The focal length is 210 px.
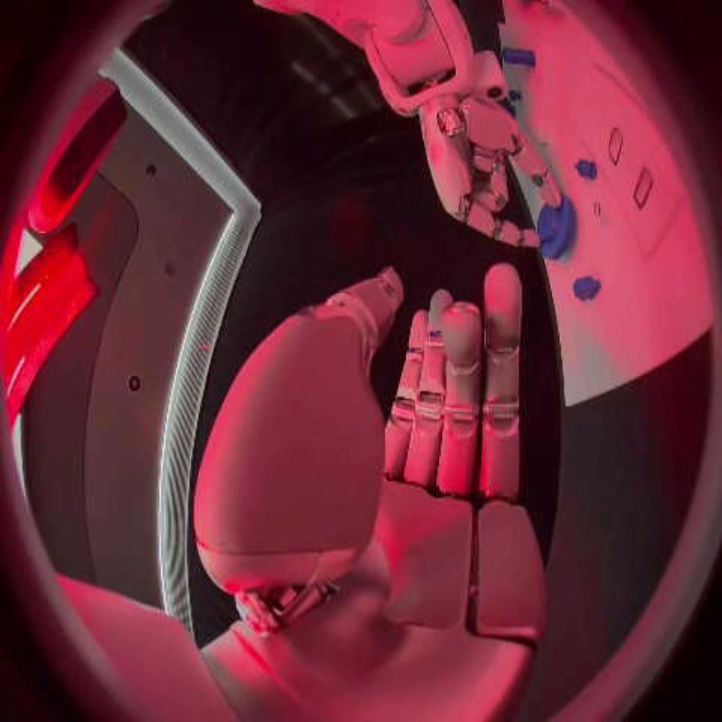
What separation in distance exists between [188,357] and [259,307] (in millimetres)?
450

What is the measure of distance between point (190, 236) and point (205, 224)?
4.34 inches

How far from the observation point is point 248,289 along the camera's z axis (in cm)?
94.8

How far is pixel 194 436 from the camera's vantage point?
848mm

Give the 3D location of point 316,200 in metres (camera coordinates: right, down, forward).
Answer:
(-0.237, -0.661, 0.900)

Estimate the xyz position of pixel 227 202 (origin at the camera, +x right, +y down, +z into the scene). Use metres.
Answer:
(-0.816, -0.783, 0.934)

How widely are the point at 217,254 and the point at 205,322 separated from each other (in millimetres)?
319

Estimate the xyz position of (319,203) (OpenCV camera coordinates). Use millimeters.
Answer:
(-216, -632, 883)

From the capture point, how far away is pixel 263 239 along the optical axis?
1.019m

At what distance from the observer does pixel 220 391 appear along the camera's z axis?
0.849 metres

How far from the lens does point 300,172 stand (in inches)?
40.80

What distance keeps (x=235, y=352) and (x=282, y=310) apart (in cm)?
30.9

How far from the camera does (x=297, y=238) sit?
87.7cm

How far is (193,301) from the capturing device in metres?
0.849

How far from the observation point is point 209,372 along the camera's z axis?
0.933 meters

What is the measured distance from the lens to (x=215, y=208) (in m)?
0.888

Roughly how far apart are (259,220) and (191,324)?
69.1 cm

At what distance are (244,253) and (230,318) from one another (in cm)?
38.0
